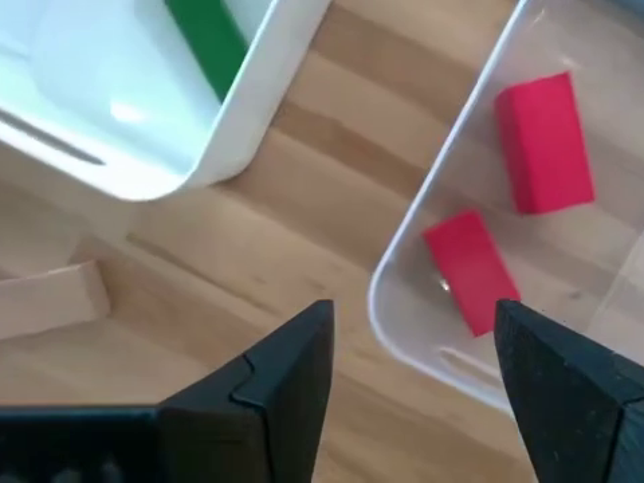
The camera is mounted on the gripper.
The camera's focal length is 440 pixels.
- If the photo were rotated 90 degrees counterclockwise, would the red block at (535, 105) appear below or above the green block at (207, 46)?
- Above.
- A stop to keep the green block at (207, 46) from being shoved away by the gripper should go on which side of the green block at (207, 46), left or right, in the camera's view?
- Left.
